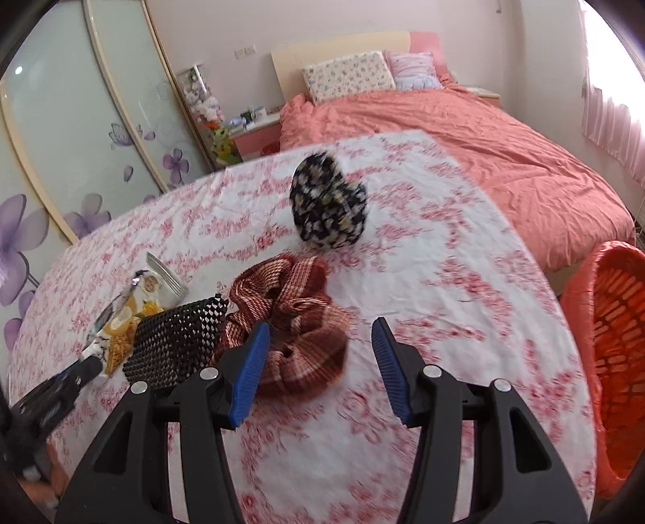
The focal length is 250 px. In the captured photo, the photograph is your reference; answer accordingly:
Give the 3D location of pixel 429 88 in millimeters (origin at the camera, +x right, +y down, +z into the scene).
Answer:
(843, -1372, 1455)

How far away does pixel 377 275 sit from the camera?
0.17 m

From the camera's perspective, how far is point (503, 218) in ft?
0.59

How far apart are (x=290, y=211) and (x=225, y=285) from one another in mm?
99

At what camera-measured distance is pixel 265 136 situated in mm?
1668

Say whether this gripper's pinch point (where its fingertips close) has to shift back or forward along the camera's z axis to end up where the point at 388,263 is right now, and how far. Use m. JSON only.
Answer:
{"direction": "forward", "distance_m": 0.048}

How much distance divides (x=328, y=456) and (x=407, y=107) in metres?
1.62

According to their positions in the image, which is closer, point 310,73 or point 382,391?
point 382,391

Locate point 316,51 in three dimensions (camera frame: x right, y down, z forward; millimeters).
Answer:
(-40, -1672, 1438)

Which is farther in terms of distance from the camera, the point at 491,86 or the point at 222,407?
the point at 491,86

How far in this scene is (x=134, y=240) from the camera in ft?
1.03

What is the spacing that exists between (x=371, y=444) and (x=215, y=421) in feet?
0.28

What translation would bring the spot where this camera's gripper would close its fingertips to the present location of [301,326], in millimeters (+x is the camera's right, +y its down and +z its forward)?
(-12, -3, 0)

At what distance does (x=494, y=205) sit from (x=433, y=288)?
12.3cm

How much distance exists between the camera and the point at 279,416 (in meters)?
0.12

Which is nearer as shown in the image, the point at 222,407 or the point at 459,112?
the point at 222,407

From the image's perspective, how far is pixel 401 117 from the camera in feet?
3.61

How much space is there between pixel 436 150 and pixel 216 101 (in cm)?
208.5

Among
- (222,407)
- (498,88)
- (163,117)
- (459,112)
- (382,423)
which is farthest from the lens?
(498,88)

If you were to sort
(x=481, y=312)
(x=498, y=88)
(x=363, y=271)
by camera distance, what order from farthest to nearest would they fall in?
1. (x=498, y=88)
2. (x=363, y=271)
3. (x=481, y=312)

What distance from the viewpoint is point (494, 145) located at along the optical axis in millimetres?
767

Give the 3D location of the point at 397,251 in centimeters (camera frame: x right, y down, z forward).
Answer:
(5.7, -0.9, 18.3)

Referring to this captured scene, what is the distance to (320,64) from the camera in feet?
4.75

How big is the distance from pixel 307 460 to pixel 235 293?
0.354 ft

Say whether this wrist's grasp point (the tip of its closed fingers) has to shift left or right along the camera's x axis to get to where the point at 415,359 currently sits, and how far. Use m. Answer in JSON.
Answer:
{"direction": "right", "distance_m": 0.034}

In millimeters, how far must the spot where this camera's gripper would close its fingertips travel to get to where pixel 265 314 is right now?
37

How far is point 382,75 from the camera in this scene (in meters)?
1.46
